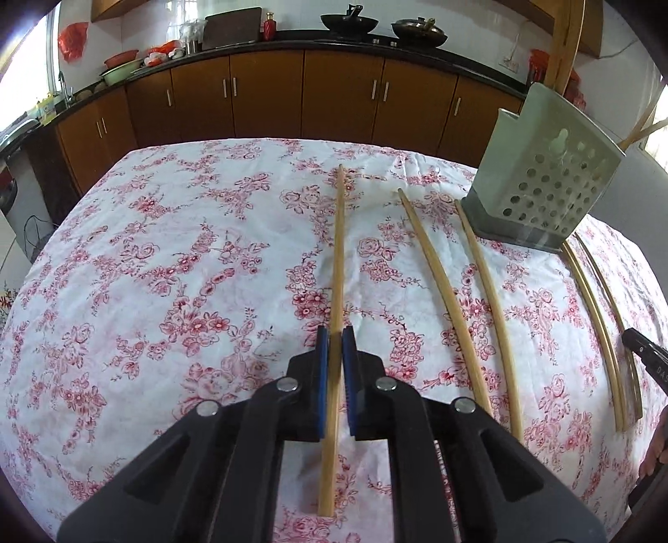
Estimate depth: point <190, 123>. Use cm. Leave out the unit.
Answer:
107.8
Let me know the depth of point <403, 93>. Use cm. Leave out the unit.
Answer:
95.3
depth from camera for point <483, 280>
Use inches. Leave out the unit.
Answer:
6.1
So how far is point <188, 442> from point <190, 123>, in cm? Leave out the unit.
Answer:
153.7
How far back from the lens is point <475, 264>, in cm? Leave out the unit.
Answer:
16.7
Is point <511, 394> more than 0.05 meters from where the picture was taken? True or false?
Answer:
true
